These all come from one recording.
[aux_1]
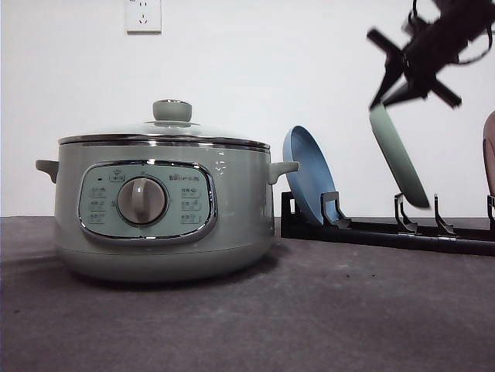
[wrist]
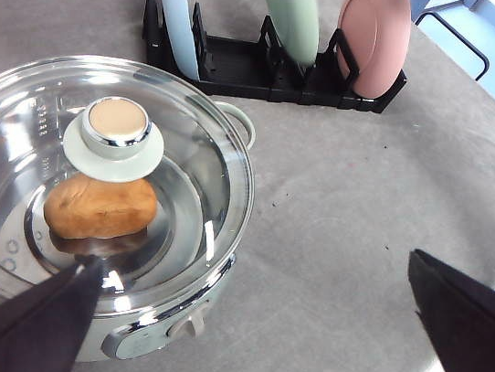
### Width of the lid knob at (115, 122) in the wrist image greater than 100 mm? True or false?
False.

